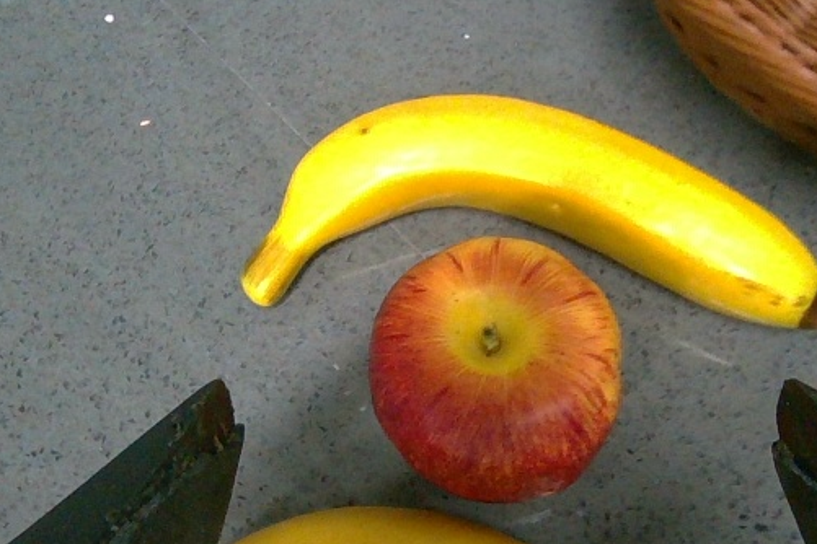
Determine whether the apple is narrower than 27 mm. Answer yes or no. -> No.
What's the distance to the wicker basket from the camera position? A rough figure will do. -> 274 mm.
